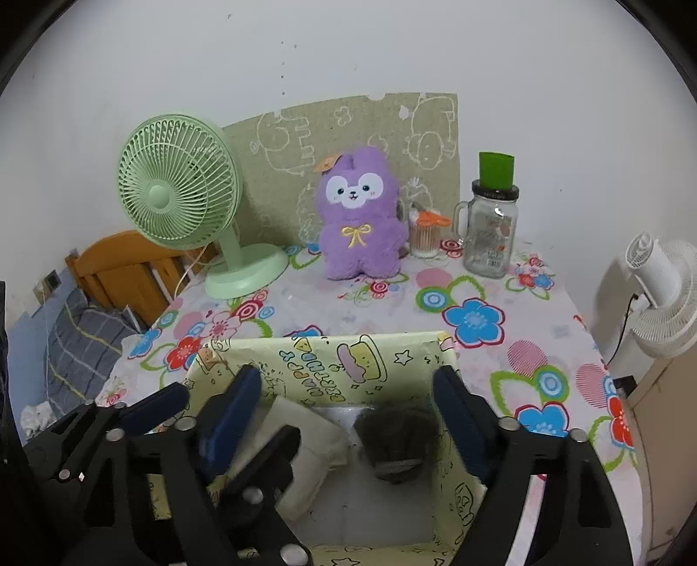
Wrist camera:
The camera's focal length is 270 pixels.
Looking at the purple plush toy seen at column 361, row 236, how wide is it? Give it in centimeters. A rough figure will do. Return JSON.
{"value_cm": 12}
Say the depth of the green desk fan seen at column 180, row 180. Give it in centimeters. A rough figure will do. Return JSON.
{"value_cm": 27}
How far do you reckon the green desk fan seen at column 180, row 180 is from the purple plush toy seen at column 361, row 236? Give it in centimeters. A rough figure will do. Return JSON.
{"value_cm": 27}
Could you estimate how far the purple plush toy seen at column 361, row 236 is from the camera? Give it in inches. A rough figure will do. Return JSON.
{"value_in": 15}
